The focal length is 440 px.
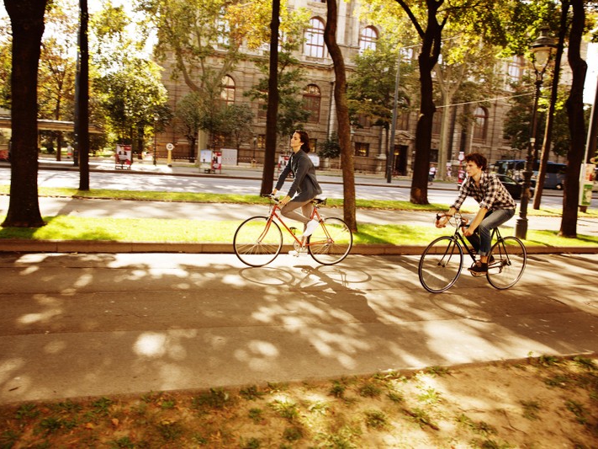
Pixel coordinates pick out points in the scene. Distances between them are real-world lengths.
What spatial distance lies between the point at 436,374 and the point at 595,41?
15152 millimetres

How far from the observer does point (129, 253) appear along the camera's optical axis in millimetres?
7388

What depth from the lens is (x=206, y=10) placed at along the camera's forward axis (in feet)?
90.2

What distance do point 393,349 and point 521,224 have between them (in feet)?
26.8

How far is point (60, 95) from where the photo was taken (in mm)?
34244

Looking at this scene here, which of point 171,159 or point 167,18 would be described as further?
point 171,159

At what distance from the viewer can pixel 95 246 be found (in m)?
7.36

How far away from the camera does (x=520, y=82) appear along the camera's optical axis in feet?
161

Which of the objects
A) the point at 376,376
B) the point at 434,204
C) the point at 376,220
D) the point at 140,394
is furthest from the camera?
the point at 434,204

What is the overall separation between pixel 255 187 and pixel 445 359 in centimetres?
1804

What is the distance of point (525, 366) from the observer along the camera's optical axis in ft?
13.4

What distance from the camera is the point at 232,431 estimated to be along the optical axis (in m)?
2.73

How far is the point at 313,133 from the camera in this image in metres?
48.6

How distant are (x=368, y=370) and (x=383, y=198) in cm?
1720

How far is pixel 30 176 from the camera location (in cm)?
811

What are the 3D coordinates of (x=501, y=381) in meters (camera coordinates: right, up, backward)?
(1.70, -1.31, -3.73)

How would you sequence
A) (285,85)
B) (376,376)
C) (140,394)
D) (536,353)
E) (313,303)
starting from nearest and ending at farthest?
(140,394) < (376,376) < (536,353) < (313,303) < (285,85)

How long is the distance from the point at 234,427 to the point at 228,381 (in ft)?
1.95

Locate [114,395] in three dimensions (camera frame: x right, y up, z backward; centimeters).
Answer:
(-126, -117, -301)

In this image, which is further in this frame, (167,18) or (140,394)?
(167,18)

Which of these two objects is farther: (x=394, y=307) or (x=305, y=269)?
(x=305, y=269)

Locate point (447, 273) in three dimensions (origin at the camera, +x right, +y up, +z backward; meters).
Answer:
(2.12, -0.70, -6.39)

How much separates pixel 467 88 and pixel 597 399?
43.7 m
